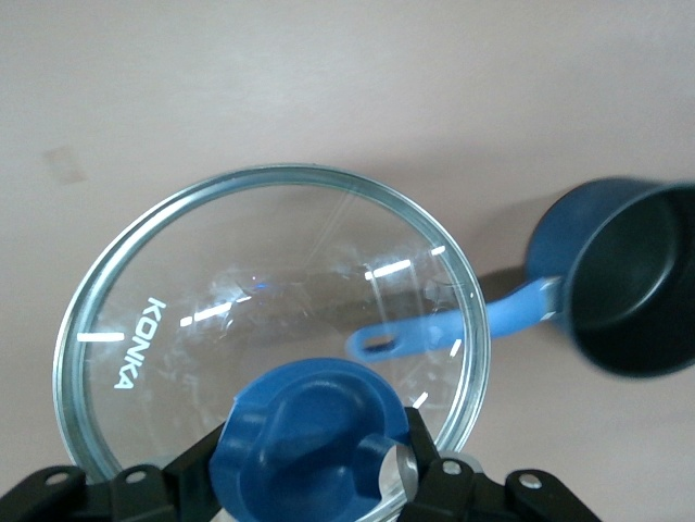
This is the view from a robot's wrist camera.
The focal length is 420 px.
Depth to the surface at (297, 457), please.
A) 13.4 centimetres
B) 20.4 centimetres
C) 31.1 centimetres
A)
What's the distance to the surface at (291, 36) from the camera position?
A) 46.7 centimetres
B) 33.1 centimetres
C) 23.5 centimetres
B)
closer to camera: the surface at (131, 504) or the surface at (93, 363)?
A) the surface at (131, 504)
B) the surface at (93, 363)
A)
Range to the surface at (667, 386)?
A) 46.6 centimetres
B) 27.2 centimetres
A)
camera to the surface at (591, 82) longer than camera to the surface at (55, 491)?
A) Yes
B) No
A)
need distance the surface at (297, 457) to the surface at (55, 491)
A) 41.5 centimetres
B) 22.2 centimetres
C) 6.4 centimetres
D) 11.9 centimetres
C)
